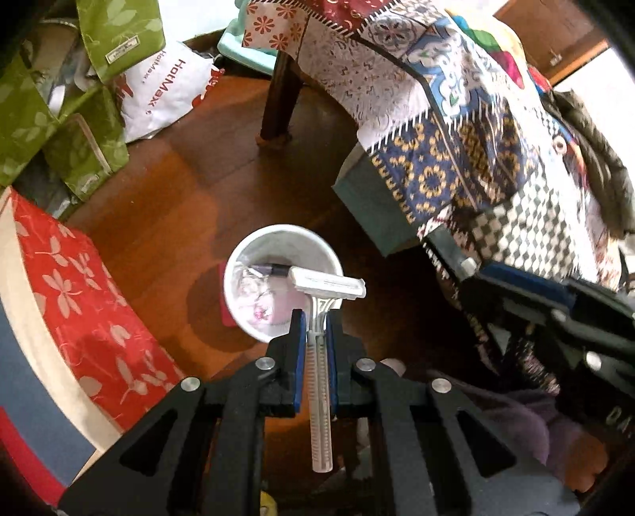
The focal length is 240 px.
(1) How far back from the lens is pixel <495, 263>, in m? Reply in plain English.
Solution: Pixel <495, 263> is at a depth of 0.105 meters.
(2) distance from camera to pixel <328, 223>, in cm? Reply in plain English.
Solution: The camera is separated from pixel <328, 223> by 61.2 centimeters.
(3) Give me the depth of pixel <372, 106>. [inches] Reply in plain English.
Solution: Looking through the camera, pixel <372, 106> is about 9.8 inches away.
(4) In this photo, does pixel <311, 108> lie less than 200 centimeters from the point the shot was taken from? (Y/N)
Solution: Y.
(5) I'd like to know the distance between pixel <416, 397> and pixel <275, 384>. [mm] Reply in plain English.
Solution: The distance from pixel <416, 397> to pixel <275, 384> is 46 millimeters.
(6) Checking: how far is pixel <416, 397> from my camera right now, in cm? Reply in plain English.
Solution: The camera sees pixel <416, 397> at a depth of 6.3 centimeters.
